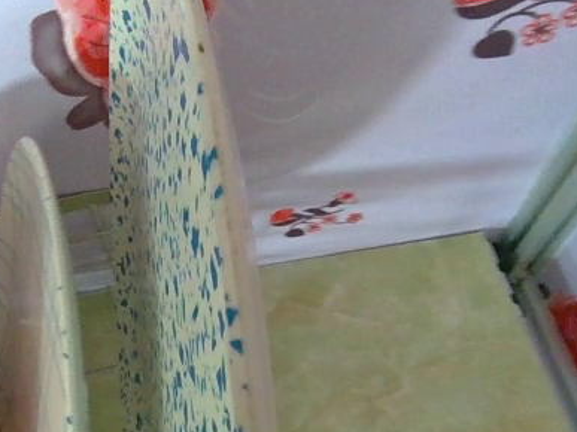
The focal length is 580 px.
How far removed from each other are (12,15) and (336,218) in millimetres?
251

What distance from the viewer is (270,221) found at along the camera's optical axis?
1.364 feet

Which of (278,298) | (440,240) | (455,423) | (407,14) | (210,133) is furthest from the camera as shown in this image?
(440,240)

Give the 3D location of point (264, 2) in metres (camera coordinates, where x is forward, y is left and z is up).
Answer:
(0.275, 0.011, 0.098)

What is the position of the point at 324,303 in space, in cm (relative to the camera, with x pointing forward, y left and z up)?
(44.2, -2.7, -6.7)

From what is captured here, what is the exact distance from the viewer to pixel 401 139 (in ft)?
1.227

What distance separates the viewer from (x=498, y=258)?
499 millimetres

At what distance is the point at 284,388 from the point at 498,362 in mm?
156

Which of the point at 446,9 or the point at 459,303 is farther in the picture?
the point at 459,303

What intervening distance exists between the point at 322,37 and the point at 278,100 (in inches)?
1.72

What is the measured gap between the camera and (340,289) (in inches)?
17.67

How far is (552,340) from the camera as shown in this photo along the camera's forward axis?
480mm

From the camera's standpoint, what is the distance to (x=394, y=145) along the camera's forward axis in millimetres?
377

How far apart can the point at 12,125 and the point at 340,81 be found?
0.581 ft

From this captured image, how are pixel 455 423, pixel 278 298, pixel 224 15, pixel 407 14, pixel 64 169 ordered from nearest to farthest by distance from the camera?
pixel 224 15 < pixel 407 14 < pixel 64 169 < pixel 455 423 < pixel 278 298

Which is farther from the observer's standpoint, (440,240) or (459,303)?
(440,240)

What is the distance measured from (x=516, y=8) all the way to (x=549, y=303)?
27.8cm

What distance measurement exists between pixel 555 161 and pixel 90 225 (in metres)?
0.323

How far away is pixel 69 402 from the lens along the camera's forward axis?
0.522 feet

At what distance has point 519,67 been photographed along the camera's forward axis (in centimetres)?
34.3

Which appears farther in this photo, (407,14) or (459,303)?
(459,303)

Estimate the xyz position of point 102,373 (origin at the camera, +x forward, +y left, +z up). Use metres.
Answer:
(0.402, 0.134, -0.113)

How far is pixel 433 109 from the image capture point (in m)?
0.357
